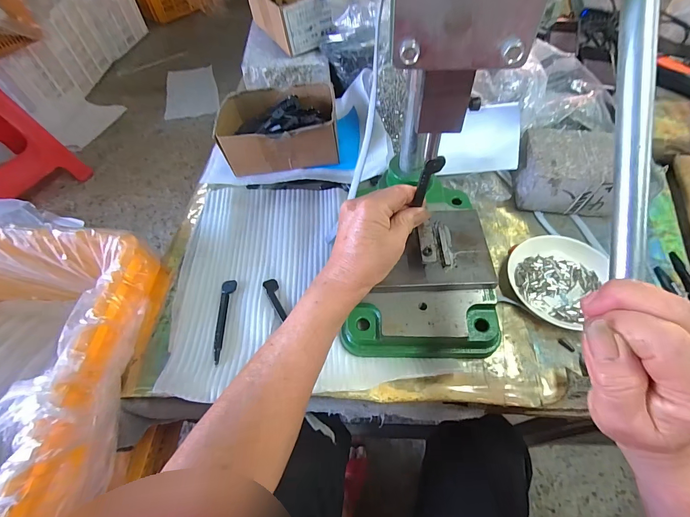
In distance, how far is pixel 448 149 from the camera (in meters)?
0.460

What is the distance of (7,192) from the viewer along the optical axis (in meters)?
1.073

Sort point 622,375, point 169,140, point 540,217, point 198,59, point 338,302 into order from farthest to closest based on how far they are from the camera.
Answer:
1. point 198,59
2. point 169,140
3. point 540,217
4. point 338,302
5. point 622,375

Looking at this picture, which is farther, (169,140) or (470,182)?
(169,140)

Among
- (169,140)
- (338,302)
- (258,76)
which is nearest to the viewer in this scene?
(338,302)

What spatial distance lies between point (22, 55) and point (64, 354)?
1387 mm

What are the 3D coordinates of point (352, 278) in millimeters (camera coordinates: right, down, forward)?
(7, 17, 278)

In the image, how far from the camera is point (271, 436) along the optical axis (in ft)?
0.792

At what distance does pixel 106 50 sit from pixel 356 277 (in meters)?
1.869

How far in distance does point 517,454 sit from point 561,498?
0.440 meters

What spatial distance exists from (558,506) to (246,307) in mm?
774

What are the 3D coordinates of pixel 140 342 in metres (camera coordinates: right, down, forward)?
(-0.222, 0.092, 0.383)

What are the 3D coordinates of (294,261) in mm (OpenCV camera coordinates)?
(-61, 3, 420)

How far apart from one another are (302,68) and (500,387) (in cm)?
51.9

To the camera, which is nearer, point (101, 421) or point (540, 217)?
point (101, 421)

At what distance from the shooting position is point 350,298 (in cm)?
28.1

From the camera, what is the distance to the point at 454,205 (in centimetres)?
42.3

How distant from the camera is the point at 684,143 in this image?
0.435m

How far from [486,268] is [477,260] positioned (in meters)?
0.012

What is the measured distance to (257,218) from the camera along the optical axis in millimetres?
454

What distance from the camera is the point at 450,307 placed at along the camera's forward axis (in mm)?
331

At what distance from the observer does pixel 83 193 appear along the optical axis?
1202mm

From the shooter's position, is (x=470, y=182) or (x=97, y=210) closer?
(x=470, y=182)
